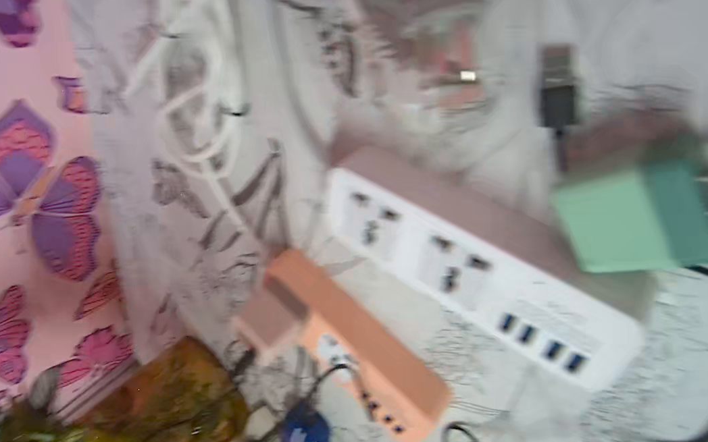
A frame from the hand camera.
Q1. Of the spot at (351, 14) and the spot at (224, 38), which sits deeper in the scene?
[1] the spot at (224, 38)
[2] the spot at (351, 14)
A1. [1]

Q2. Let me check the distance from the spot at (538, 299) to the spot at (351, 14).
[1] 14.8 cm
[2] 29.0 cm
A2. [1]

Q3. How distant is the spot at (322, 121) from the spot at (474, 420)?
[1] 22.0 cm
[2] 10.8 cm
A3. [1]

